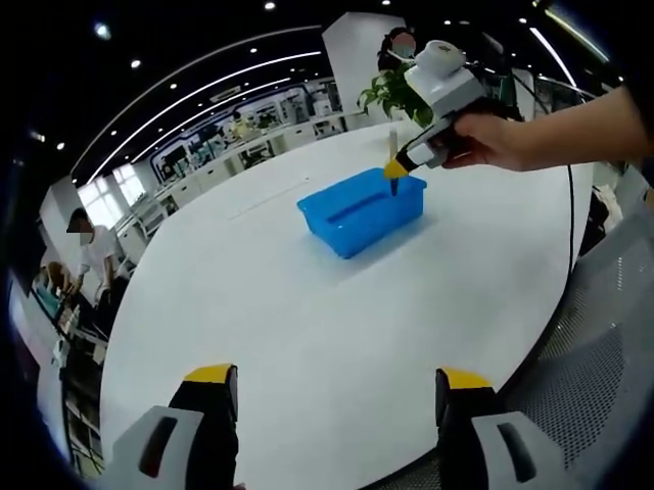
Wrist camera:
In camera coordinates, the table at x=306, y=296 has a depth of 253mm.
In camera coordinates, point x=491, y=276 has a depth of 205mm.
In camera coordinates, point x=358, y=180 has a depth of 354mm.
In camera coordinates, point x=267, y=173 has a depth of 733mm.
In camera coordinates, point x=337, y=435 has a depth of 134mm.
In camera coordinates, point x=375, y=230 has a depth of 276mm.
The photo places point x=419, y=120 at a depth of 538mm.
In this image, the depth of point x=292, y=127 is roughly 2270mm.
